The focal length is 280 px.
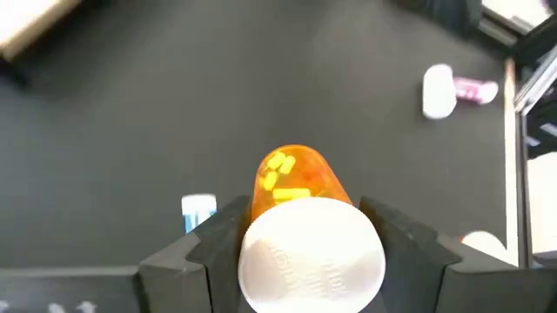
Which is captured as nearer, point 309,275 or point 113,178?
point 309,275

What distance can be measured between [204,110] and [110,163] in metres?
0.093

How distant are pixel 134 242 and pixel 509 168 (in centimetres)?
44.4

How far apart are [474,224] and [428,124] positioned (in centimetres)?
12.8

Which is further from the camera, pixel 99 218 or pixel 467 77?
pixel 467 77

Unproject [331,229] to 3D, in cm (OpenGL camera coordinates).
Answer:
(1.3, -1.9, -7.6)

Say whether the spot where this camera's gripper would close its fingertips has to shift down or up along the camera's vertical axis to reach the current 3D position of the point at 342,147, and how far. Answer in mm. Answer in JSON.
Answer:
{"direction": "up", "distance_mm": 32}

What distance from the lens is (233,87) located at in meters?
0.293

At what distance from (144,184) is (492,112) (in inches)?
17.94

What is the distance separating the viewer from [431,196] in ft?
1.033

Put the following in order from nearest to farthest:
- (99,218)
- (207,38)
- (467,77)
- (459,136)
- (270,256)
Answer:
(270,256) < (99,218) < (207,38) < (459,136) < (467,77)

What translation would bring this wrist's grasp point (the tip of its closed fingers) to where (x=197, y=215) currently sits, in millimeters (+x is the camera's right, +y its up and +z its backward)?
(-74, -24, -108)

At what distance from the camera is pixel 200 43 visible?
301 millimetres

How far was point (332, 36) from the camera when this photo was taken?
36.2 centimetres

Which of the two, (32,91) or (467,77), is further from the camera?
(467,77)

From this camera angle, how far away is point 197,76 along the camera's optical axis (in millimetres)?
285

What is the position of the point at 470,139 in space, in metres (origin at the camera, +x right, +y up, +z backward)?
(0.248, 0.026, -0.366)

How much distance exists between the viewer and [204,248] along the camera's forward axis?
0.066 meters

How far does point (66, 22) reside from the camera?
0.266 meters

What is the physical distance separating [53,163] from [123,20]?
159 mm

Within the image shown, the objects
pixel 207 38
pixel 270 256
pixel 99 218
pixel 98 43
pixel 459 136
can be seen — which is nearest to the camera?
pixel 270 256

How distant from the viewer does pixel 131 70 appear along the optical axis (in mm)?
267

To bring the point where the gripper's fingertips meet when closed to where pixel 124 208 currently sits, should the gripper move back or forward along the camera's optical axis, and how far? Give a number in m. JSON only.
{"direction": "forward", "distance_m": 0.114}

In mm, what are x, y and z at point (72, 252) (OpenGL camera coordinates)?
(-152, -68, -203)

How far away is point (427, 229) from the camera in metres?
0.076

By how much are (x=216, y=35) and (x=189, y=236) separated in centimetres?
28.9

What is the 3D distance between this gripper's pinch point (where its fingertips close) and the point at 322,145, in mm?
194
